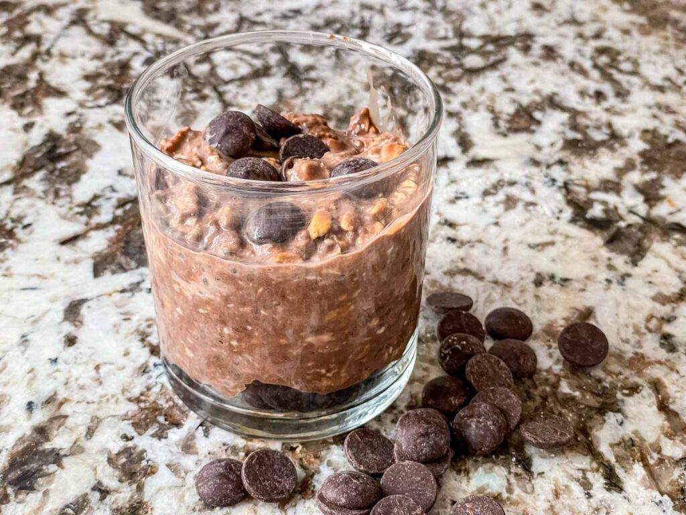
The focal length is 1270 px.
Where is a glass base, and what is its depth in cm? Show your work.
Position in the image: (298, 420)
Opposite edges: (189, 407), (401, 391)
Size in the image = sqrt((401 - 189)^2 + (407 - 391)^2) = 213 px
Physical size ≈ 5.9 cm
Depth = focal length * physical size / size in the image = 1270 * 5.9 / 213 = 35.2 cm
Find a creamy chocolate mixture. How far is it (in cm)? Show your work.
Position in the image: (291, 277)
Opposite edges: (155, 298), (425, 234)
Size in the image = sqrt((425 - 155)^2 + (298 - 234)^2) = 277 px
Physical size ≈ 7.1 cm
Depth = focal length * physical size / size in the image = 1270 * 7.1 / 277 = 32.6 cm
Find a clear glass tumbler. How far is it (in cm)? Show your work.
Position in the image: (329, 259)
Opposite edges: (279, 31), (293, 437)
Size in the image = sqrt((293 - 279)^2 + (437 - 31)^2) = 406 px
Physical size ≈ 10.6 cm
Depth = focal length * physical size / size in the image = 1270 * 10.6 / 406 = 33.2 cm
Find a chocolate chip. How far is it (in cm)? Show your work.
Position in the image: (275, 223)
Opposite edges: (246, 231), (304, 215)
Size in the image = sqrt((304 - 246)^2 + (231 - 215)^2) = 60 px
Physical size ≈ 1.5 cm
Depth = focal length * physical size / size in the image = 1270 * 1.5 / 60 = 31.8 cm
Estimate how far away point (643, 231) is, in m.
0.44
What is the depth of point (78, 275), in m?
0.41
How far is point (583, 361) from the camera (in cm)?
37.3
